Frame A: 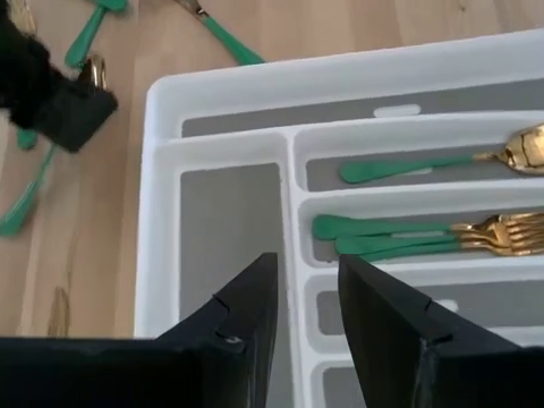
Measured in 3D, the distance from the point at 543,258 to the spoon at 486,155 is 0.094 m.
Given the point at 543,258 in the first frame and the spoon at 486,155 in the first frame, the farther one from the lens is the spoon at 486,155 in the first frame.
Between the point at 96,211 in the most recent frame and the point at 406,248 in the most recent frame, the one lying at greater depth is the point at 96,211 in the most recent frame.
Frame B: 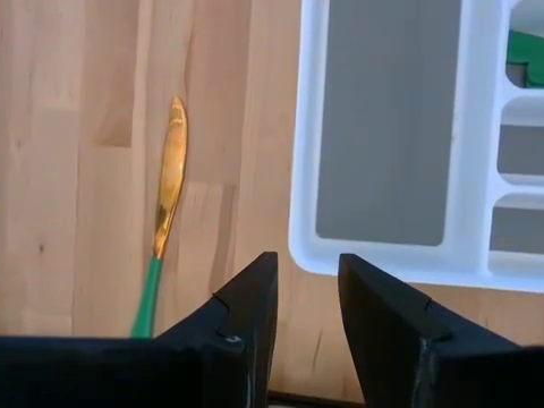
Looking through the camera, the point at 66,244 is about 0.311 m away.
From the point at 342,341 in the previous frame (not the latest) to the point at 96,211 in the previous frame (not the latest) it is 0.256 m.
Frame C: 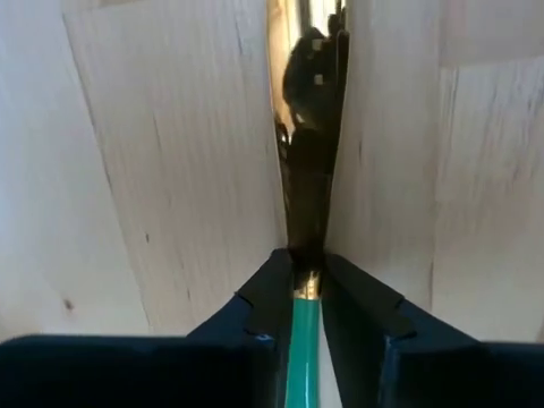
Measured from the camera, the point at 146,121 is 0.089 m away.
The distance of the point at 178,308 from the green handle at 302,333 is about 0.038 m.
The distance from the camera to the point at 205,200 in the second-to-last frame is 0.297 m.
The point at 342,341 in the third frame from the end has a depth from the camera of 0.279 m.
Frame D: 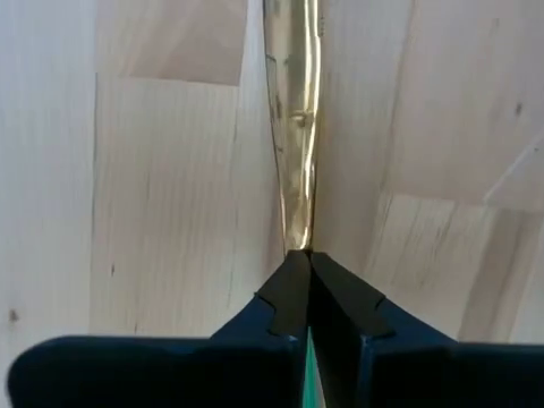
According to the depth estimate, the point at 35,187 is 0.126 m from the camera.
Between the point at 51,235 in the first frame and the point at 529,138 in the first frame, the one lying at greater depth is the point at 51,235 in the first frame.
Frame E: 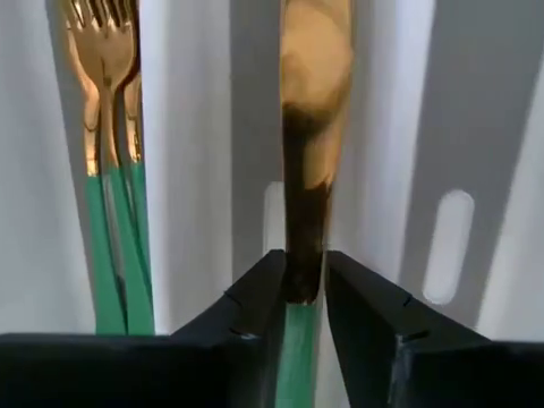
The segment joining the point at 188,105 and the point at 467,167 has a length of 0.083 m.
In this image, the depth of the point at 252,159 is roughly 0.119 m.
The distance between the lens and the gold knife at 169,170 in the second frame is 0.299 m.
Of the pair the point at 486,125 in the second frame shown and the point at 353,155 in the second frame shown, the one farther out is the point at 353,155 in the second frame shown.
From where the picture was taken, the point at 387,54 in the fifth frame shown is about 0.099 m away.
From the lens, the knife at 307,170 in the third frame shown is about 0.084 m away.
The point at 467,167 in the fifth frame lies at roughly 0.109 m from the camera.
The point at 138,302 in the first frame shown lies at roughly 0.272 m from the camera.
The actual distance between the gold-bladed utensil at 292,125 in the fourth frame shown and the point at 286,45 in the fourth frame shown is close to 0.023 m.
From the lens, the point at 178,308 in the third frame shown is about 0.109 m away.
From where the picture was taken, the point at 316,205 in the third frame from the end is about 0.087 m away.
